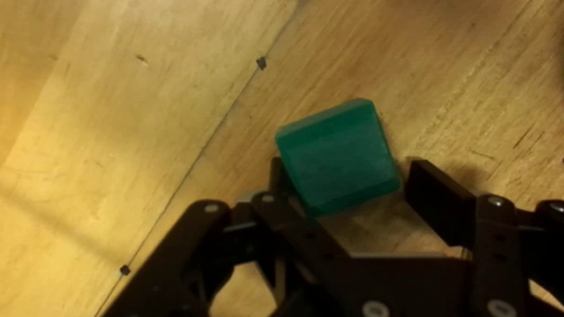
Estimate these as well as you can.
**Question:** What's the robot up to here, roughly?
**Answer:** Grasping or releasing a green block

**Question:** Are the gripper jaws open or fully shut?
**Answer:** They're apart, with the block between them.

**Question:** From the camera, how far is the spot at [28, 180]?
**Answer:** Estimated at 19.5 cm.

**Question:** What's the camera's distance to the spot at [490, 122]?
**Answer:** Depth: 16.4 cm.

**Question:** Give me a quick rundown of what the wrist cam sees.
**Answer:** A green block sits near the middle of the view, between two black gripper fingers with visible screws. Below it is a light wooden surface with a thin dark line running diagonally and two small dark marks on that line. The image is a bit blurry.

